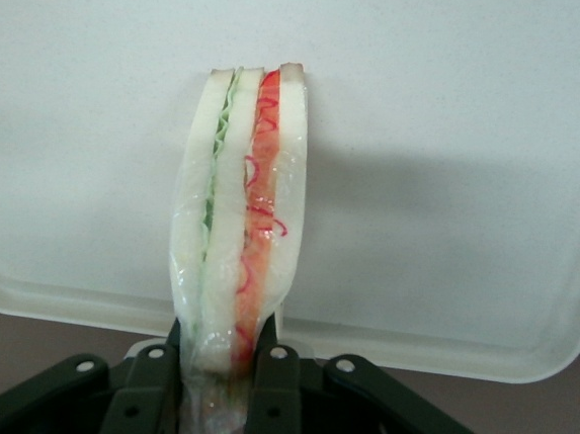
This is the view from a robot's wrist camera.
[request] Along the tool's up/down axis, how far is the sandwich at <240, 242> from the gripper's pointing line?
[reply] 42 mm up in the tool frame.
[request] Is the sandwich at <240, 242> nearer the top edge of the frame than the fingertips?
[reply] Yes.
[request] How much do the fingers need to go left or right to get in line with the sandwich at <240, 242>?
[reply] Roughly 6 mm to the right.
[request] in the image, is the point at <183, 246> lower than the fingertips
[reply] No.
